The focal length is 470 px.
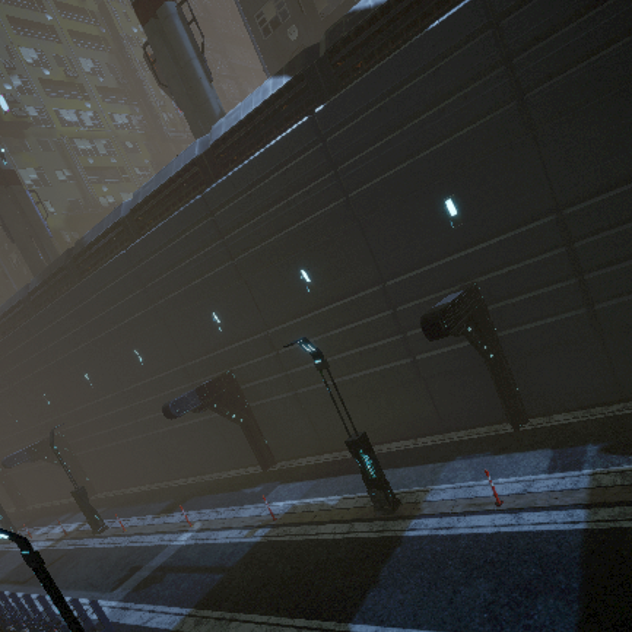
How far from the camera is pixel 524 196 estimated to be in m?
13.1

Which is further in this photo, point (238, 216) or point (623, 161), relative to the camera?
point (238, 216)

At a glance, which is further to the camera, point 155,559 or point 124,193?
point 124,193

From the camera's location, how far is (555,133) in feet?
40.4

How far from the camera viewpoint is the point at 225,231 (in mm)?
19587

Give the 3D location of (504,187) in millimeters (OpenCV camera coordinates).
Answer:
(5492, -3665, 13374)

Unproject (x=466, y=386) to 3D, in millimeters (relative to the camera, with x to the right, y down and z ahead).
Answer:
(5290, 2483, 15662)

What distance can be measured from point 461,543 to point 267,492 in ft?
34.2

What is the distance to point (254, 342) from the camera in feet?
67.1

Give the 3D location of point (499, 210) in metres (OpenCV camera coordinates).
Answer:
(5.47, -3.05, 13.60)

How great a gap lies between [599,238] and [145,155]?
56.3m

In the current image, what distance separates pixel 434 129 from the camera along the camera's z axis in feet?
45.6

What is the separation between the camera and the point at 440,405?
54.0 feet

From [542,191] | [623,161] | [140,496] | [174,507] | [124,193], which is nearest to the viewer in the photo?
[623,161]

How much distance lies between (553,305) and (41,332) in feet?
94.4

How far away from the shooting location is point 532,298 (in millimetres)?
13489

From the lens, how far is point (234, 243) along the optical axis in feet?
63.9

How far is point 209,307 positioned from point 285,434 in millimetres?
6672

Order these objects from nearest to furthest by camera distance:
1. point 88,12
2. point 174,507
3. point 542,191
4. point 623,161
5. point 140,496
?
point 623,161 → point 542,191 → point 174,507 → point 140,496 → point 88,12

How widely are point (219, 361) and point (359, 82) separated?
42.7ft

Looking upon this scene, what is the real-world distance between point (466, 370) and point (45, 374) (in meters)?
27.3

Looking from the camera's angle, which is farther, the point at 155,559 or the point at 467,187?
the point at 155,559

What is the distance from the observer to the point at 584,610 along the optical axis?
687 cm
